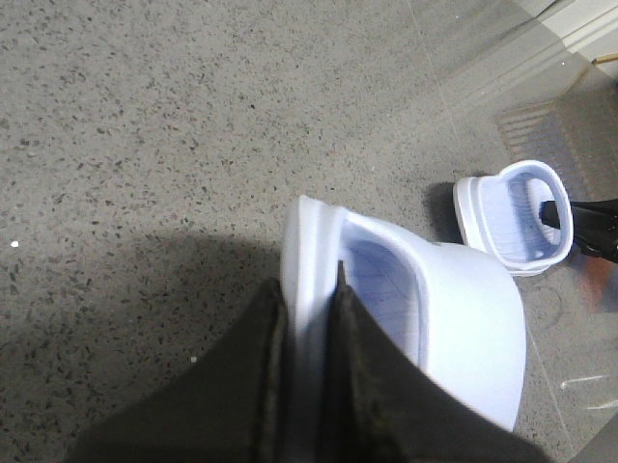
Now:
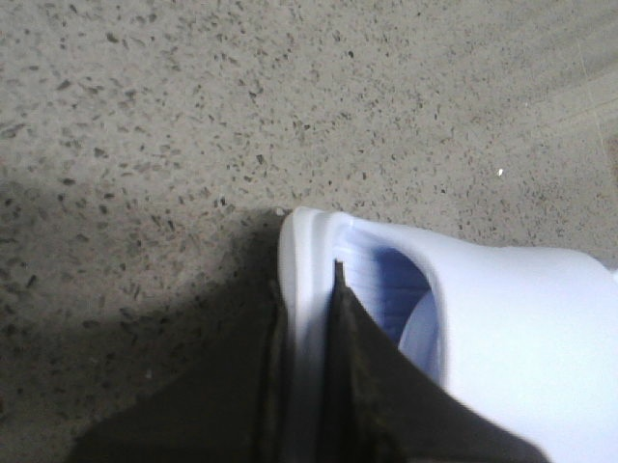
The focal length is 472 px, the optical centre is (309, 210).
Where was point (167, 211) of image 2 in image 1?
[154, 231]
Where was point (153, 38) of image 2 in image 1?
[124, 125]
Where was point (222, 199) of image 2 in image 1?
[185, 218]
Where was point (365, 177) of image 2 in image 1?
[276, 189]
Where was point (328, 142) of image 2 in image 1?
[247, 169]
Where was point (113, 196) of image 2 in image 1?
[121, 227]
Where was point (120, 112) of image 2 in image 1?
[114, 176]
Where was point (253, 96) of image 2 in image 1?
[192, 149]
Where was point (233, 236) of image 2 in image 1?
[196, 240]
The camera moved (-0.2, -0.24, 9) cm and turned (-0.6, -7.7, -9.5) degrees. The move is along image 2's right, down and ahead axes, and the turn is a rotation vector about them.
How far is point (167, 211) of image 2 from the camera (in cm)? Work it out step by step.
In image 1: (154, 231)
Lens distortion: small
Corrected for the turn = (154, 231) rotated by (0.6, 7.7, 9.5) degrees = (221, 206)
Shift in x = 221 − 167 = 54 px
Pixels from centre = 221 − 309 = -88 px
Depth = (focal length × move right − pixels from centre × move ahead) / shift = (472 × (-0.2) − (-88) × 9) / 54 = (-94.4 − (-792)) / 54 = 697.6 / 54 = 12.9 cm
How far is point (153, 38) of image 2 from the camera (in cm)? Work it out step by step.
In image 1: (124, 125)
Lens distortion: small
Corrected for the turn = (124, 125) rotated by (0.6, 7.7, 9.5) degrees = (209, 100)
Shift in y = 100 − 38 = 62 px
Pixels from centre = 100 − 210 = -110 px
Depth = (focal length × move down − pixels from centre × move ahead) / shift = (472 × (-0.24) − (-110) × 9) / 62 = (-113.28 − (-990)) / 62 = 876.72 / 62 = 14.1 cm
